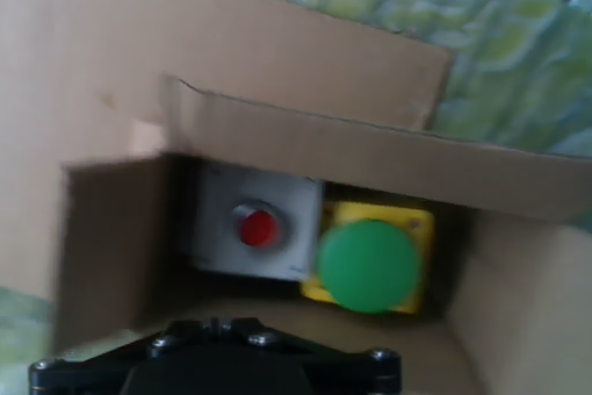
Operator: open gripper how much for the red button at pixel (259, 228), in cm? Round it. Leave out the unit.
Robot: 2
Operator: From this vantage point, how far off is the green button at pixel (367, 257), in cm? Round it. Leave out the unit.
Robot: 31
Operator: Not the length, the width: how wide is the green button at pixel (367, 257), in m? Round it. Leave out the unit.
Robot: 0.06
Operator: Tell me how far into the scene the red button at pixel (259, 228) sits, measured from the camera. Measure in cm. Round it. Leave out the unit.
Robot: 30
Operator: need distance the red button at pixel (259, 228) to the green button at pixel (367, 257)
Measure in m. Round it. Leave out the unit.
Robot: 0.07
